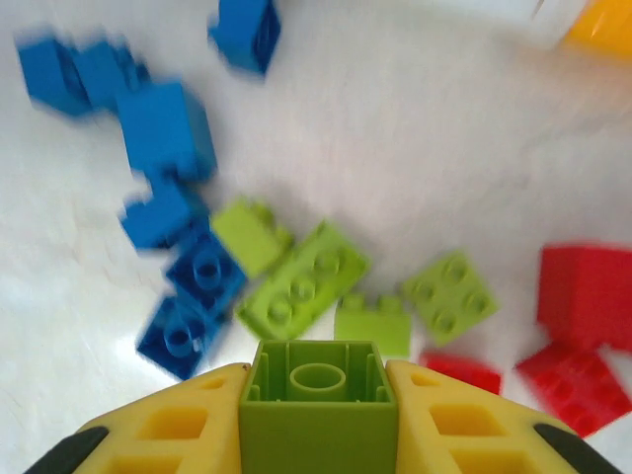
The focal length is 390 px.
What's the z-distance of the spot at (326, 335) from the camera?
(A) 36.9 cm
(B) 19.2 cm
B

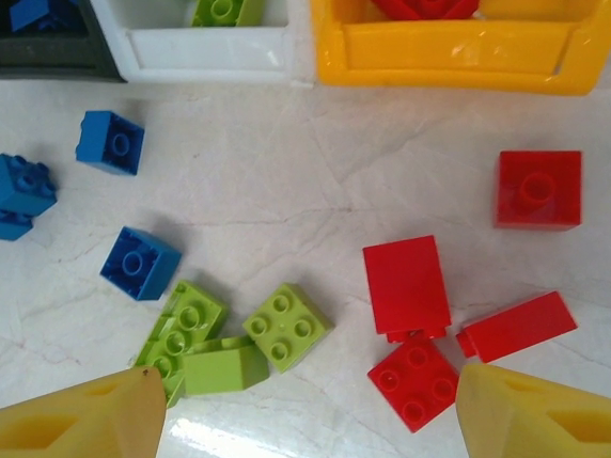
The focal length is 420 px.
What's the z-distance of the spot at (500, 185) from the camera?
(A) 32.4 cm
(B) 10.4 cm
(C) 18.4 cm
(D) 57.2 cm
C

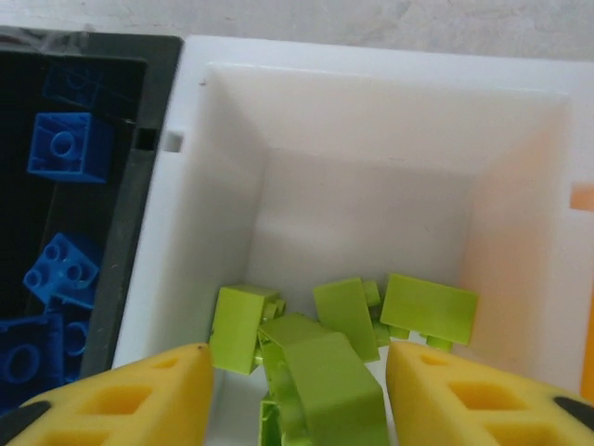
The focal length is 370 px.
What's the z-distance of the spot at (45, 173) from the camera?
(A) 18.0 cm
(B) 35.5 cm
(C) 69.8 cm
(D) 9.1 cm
A

